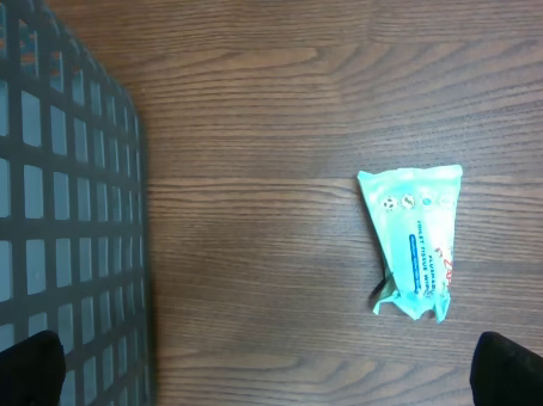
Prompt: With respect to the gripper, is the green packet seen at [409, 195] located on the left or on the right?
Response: right

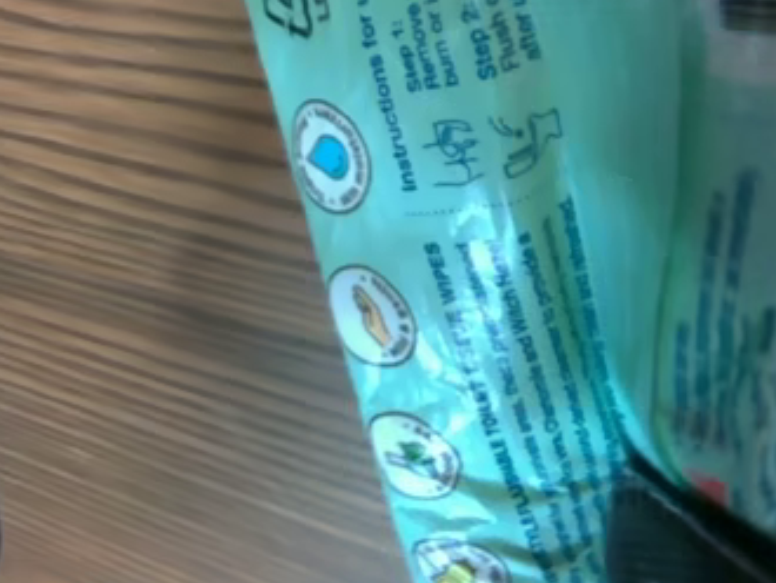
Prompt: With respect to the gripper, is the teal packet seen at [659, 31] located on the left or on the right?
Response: right

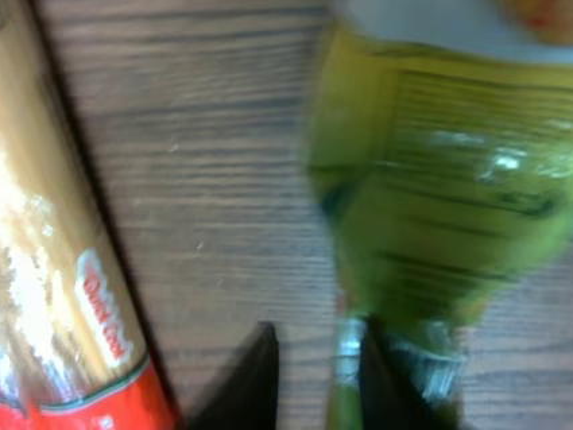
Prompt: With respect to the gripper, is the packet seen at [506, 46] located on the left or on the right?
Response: right

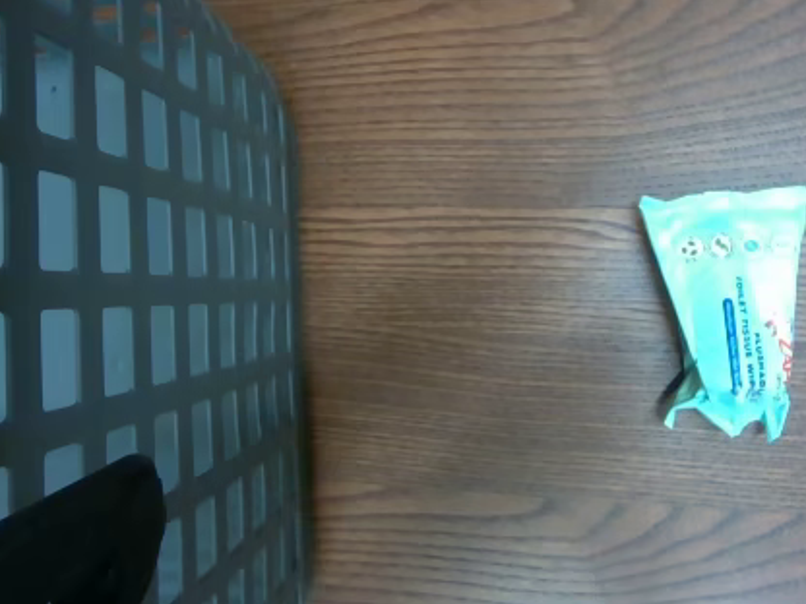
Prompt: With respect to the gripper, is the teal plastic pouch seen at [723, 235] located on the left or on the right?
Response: right

